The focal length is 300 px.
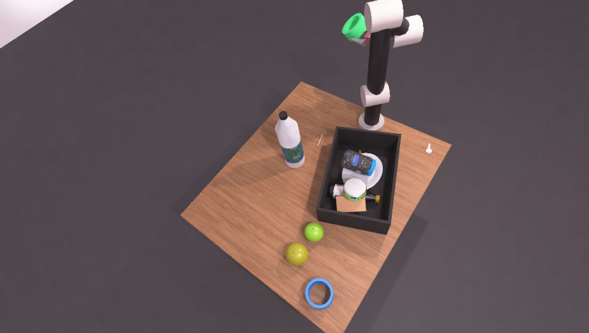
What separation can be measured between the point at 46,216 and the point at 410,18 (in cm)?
263.3

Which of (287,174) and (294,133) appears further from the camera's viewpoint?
(287,174)

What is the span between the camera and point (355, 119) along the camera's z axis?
4.575 ft

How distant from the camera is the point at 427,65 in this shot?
2373mm

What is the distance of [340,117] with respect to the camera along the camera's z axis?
1413mm

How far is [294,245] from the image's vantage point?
1.069m

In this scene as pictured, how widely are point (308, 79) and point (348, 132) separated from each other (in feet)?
4.524

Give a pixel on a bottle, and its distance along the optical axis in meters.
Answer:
(289, 141), 1.135 meters

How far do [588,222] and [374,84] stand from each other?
5.035 feet

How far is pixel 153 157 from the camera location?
2.299m

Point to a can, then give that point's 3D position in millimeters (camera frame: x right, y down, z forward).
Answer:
(354, 189), at (218, 84, 1080)

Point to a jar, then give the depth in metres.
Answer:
[358,163], 1.100 metres

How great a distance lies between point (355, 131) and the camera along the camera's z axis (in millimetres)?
1223

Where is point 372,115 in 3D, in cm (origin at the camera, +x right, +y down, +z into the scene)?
(33.1, -21.6, 126.1)

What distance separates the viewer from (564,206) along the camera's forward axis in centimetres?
168.9

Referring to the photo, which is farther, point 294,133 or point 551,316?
point 551,316

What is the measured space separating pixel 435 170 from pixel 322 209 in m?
0.513

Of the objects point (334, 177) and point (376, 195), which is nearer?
point (376, 195)

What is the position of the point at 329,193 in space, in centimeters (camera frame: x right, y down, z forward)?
(13.8, 10.8, 116.8)

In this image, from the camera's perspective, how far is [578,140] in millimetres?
1875
